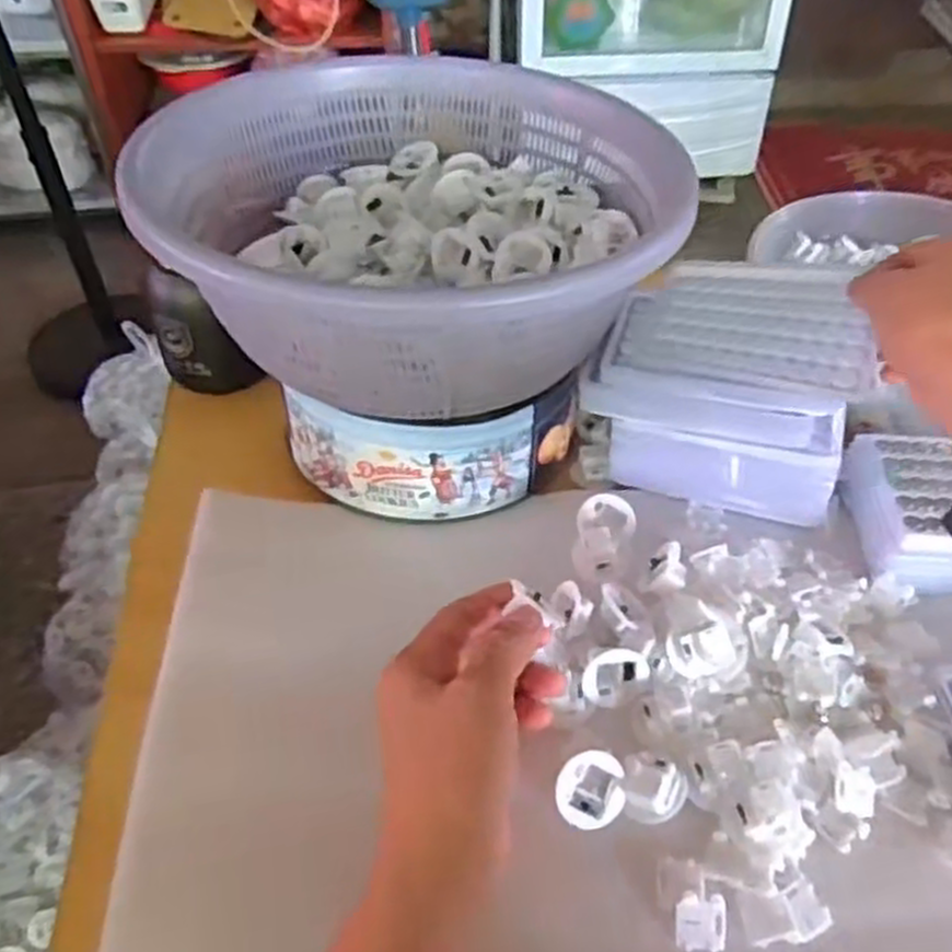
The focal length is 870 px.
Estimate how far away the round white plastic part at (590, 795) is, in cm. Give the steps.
Opposite edges: (591, 749), (591, 831)
Actual size ≈ 3.6 cm
Size in pixels = 831 - 749 = 82 px
Distance = focal length · actual size / size in pixels = 870 · 3.6 / 82 = 38.2 cm
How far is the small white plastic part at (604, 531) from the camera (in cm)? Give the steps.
Opposite edges: (603, 493), (603, 579)
Actual size ≈ 4.8 cm
Size in pixels = 579 - 493 = 86 px
Distance = focal length · actual size / size in pixels = 870 · 4.8 / 86 = 48.6 cm
